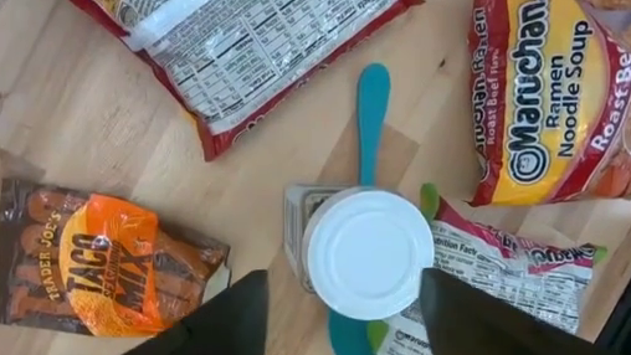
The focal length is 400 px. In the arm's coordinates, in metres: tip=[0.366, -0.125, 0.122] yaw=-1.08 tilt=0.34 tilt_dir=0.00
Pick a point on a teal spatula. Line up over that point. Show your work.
Teal spatula: at (370, 108)
Spot straight below the gripper: (332, 270)
Offset right in the picture ≈ 0.045 m
Offset up in the picture ≈ 0.077 m
Picture right, in the arm's axes = (cos(yaw), sin(yaw)) = (cos(-1.08), sin(-1.08)) = (0.471, -0.882)
Picture up, in the arm's axes = (-sin(yaw), cos(yaw)) = (0.882, 0.471)
Move = offset right * picture right + offset up * picture up = 0.045 * (0.471, -0.882) + 0.077 * (0.882, 0.471) = (0.089, -0.003) m
Target = tip + move = (0.366, -0.125) + (0.089, -0.003) = (0.455, -0.128) m
Distance to move = sqrt(0.089^2 + (-0.003)^2) = 0.089 m
Lined up already (within 0.02 m)? 0.089 >= 0.02, so no
